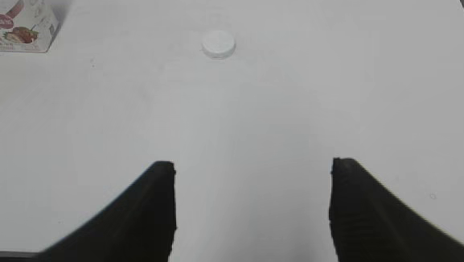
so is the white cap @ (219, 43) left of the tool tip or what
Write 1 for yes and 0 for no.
1

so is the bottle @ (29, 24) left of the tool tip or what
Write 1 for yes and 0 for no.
1

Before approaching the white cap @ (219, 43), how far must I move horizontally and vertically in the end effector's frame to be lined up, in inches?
1.5 in left and 2.2 in down.

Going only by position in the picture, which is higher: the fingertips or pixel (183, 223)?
The fingertips.

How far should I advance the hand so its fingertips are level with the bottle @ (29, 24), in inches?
13.3 in.

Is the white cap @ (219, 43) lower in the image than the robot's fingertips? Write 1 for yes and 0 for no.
0.

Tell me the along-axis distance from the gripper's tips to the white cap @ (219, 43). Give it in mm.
371 mm.

